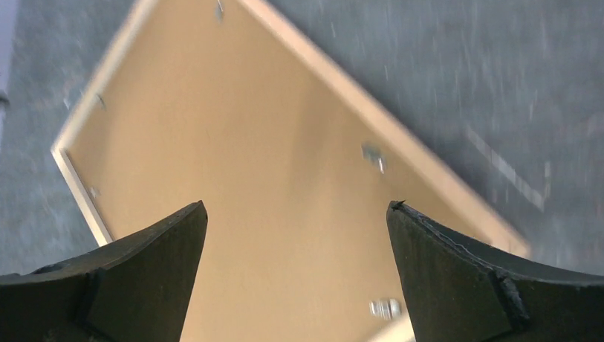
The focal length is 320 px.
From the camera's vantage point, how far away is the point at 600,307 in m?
0.05

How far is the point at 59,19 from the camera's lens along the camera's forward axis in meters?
0.47

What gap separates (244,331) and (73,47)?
17.75 inches

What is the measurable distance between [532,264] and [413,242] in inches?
1.62

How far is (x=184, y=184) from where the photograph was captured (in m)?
0.34

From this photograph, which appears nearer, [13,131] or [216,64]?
[216,64]

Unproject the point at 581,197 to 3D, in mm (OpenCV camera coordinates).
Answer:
(176, 17, 202)

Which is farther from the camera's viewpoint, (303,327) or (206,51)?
(206,51)

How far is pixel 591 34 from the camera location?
203 mm

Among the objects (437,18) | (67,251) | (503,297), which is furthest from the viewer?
(67,251)

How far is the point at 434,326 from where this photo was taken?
9.8 cm

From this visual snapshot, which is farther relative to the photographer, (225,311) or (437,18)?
(225,311)

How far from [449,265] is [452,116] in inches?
6.90

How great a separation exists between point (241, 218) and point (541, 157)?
9.60 inches

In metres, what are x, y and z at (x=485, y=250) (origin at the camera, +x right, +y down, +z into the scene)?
(0.050, 0.022, 0.088)

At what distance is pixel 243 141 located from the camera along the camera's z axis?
314 mm

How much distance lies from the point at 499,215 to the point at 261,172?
19.6 cm

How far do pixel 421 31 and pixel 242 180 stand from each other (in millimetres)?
200

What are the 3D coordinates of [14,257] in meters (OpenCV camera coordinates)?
(-0.460, 0.138, 0.504)

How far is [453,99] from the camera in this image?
0.23 meters

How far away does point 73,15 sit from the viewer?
454mm

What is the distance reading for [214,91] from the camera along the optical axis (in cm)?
33.0

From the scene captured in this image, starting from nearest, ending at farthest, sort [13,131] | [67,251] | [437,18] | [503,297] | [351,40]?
[503,297] < [437,18] < [351,40] < [67,251] < [13,131]
